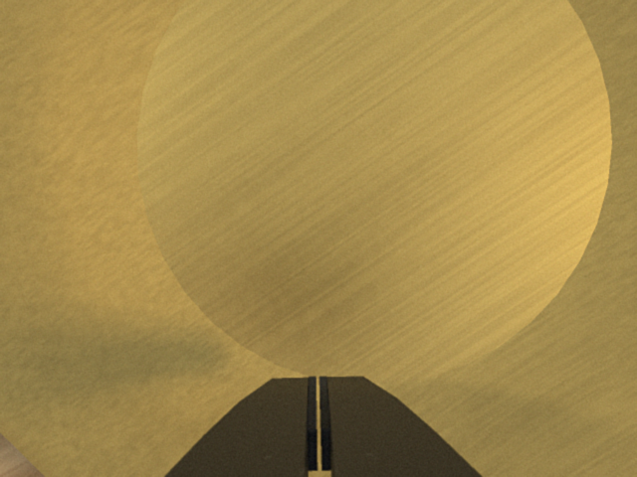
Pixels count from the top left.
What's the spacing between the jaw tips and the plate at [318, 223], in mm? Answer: Estimated at 41 mm.
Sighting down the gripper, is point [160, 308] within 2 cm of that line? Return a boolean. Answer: False
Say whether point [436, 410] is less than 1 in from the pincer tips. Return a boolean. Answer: False
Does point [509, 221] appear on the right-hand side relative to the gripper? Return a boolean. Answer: True
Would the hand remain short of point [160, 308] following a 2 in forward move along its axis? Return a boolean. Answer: False
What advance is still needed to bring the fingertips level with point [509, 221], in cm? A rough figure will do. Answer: About 2 cm, forward only.
